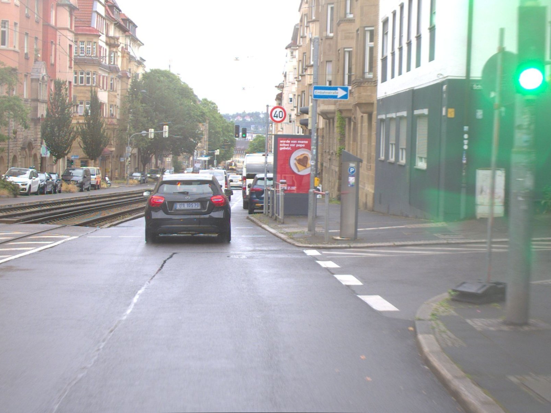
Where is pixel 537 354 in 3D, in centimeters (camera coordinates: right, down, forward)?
(216, 121, 976)

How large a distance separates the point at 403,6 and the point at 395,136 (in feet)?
17.4

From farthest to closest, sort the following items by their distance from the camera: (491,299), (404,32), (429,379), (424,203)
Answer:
(404,32), (424,203), (491,299), (429,379)

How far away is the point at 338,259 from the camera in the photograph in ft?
64.2

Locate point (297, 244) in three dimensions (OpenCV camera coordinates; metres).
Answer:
(0.42, 0.73, 23.18)

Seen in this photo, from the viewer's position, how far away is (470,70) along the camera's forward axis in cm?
2659

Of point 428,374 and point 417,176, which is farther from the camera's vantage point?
point 417,176

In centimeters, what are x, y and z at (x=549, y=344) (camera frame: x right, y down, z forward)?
(241, 120, 1042)

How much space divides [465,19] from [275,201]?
572 inches

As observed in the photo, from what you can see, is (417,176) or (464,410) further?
(417,176)

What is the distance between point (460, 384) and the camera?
8453mm

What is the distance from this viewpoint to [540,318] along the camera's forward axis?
1188 cm

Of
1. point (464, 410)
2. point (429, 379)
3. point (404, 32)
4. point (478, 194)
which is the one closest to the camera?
point (464, 410)

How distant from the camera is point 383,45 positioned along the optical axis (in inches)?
1745

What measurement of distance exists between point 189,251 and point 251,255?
1.18 metres

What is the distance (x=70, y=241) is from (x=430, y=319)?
13559 millimetres

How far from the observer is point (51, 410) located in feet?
25.2

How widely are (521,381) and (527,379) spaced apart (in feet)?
0.14

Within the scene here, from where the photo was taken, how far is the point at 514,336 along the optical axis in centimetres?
1078

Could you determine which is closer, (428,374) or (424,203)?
(428,374)

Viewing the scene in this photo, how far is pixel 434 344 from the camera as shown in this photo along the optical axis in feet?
34.3

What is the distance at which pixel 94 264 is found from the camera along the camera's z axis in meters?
18.2

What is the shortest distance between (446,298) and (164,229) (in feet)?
36.3
